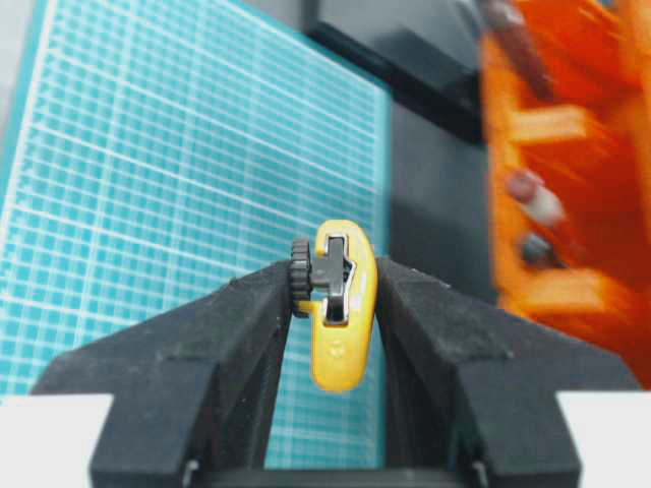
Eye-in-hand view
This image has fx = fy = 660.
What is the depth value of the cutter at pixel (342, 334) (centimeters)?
It's about 13.1 cm away.
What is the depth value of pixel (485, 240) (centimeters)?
It's about 65.8 cm away.
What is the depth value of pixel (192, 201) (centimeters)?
It's about 43.4 cm away.
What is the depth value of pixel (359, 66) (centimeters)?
It's about 58.4 cm away.
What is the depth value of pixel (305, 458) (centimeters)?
It's about 45.1 cm away.
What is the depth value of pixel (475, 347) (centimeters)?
It's about 9.3 cm away.
